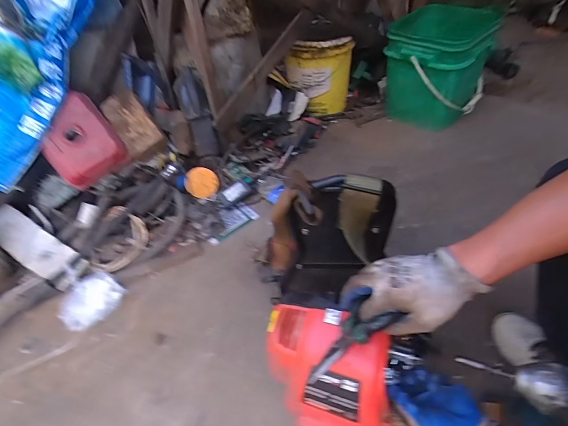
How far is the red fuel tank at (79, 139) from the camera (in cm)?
94.2
